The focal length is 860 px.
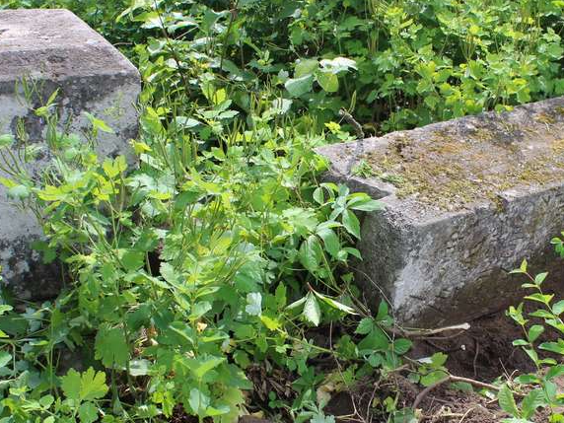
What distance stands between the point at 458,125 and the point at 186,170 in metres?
1.01

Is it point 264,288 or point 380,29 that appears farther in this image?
point 380,29

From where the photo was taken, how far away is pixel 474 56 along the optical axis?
3468 mm

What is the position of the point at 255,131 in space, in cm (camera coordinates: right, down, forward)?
(-8, -26, 287)

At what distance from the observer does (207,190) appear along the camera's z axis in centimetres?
229

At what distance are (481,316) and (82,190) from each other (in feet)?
4.43

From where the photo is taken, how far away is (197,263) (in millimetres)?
2091

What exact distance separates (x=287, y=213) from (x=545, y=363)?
96cm

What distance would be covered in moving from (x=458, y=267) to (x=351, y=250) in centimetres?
36

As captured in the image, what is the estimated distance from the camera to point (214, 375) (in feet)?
6.84

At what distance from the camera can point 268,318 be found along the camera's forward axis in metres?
2.35

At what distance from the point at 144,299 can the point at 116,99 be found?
626mm

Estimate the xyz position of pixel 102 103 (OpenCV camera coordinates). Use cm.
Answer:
(-50, -30, 247)

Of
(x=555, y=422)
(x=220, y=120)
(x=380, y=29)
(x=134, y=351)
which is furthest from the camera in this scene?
(x=380, y=29)

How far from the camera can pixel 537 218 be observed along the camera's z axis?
2.71 meters

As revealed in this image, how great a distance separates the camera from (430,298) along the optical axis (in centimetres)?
261

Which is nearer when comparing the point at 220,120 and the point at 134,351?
the point at 134,351

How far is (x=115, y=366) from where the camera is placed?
2.17 meters

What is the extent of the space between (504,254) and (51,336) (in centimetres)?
138

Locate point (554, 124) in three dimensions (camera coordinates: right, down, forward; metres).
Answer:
(0.99, -0.32, 3.07)

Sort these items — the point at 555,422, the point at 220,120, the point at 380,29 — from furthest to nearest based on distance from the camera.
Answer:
1. the point at 380,29
2. the point at 220,120
3. the point at 555,422

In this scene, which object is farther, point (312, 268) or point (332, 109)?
point (332, 109)

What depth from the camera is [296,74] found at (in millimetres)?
3263
